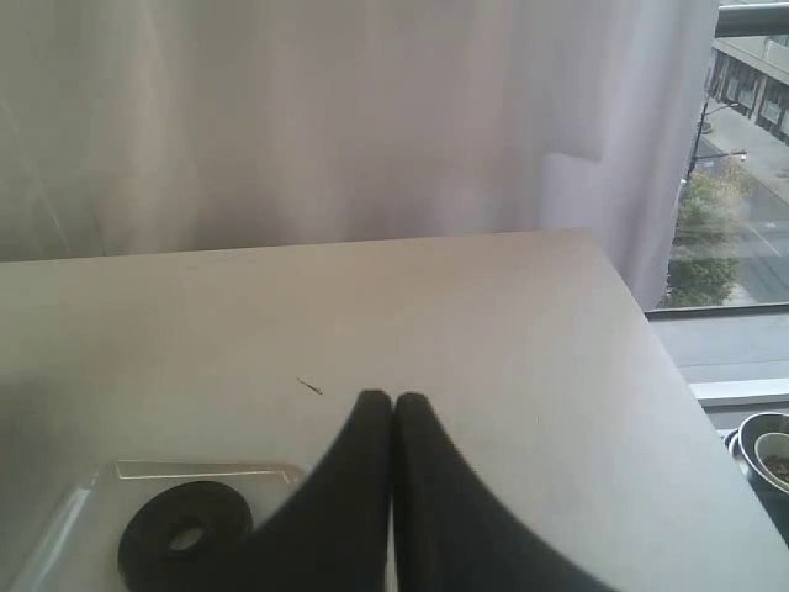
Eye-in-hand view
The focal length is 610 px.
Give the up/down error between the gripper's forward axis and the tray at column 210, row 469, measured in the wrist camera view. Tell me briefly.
Around 25.9 centimeters down, I think.
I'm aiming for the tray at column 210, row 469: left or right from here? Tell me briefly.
I'm going with left.
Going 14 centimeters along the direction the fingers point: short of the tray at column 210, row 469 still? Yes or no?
Yes.
